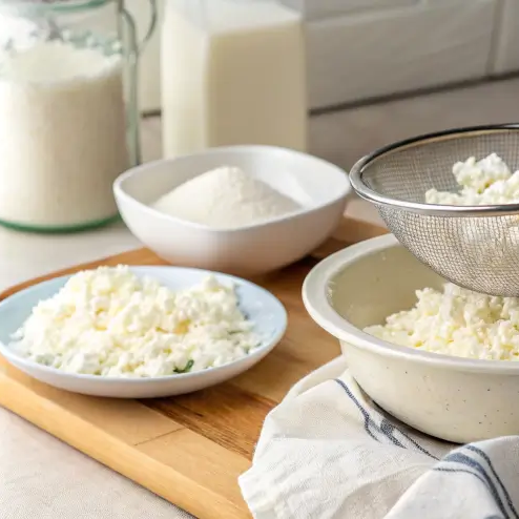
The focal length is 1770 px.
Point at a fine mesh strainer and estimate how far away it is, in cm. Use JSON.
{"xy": [518, 229], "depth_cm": 97.1}
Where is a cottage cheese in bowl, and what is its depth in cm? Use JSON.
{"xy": [518, 326], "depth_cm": 97.8}
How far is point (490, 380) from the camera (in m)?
0.93
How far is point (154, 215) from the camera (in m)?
1.22
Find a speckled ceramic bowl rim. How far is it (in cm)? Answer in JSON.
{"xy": [501, 367], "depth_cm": 92.1}
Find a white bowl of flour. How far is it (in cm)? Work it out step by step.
Position in the image: (234, 206)
Endpoints: (119, 208), (344, 204)
Size in the image = sqrt((344 - 119)^2 + (208 - 204)^2) = 225 px
Real size ≈ 15.8 cm
Depth = focal length * real size / size in the image = 1770 * 15.8 / 225 = 124.3 cm
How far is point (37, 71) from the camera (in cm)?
131.4
